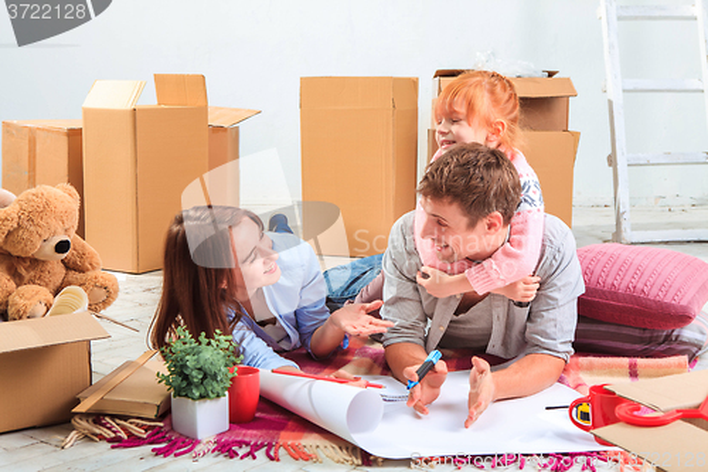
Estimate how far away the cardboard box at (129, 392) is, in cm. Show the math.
Endpoints: (77, 397), (168, 391)
True span ≈ 15.6 cm
Span in the image = √((168 − 77)² + (397 − 391)²) = 91 px
Focal length ≈ 660 px
Distance = focal length × true span ÷ span in the image = 660 × 15.6 ÷ 91 = 113.1 cm
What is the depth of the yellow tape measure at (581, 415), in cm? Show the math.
Endpoints: (584, 402), (584, 425)
True span ≈ 3.8 cm
Span in the image = 425 − 402 = 23 px
Distance = focal length × true span ÷ span in the image = 660 × 3.8 ÷ 23 = 109.0 cm
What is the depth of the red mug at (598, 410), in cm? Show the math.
Endpoints: (577, 427), (617, 394)
True span ≈ 8.0 cm
Span in the image = √((617 − 577)² + (427 − 394)²) = 52 px
Distance = focal length × true span ÷ span in the image = 660 × 8.0 ÷ 52 = 101.5 cm
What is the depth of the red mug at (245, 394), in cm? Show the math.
Endpoints: (243, 365), (243, 422)
True span ≈ 9.8 cm
Span in the image = 422 − 365 = 57 px
Distance = focal length × true span ÷ span in the image = 660 × 9.8 ÷ 57 = 113.5 cm
